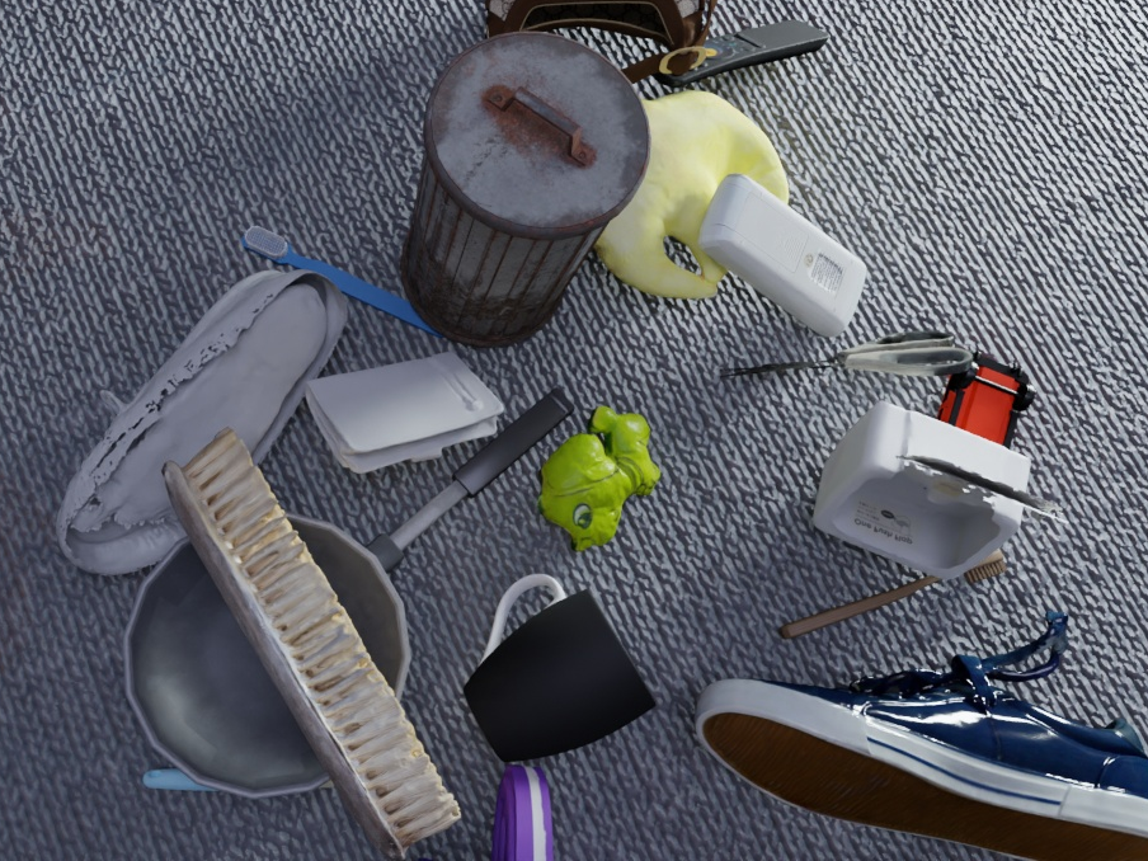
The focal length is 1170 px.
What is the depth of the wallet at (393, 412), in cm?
77.8
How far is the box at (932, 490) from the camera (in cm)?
72.1
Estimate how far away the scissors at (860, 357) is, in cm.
80.3
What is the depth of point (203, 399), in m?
0.735
